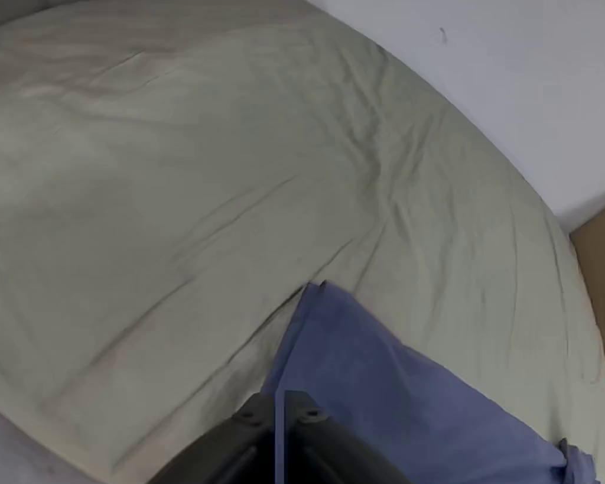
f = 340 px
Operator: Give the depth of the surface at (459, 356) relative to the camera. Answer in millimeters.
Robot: 318 mm
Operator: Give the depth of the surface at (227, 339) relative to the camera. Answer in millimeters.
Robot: 203 mm
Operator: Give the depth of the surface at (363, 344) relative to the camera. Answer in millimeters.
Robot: 258 mm
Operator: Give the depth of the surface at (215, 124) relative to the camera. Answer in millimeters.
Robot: 317 mm
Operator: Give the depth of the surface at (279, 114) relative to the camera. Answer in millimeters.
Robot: 387 mm
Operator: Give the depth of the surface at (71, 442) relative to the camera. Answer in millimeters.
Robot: 123 mm
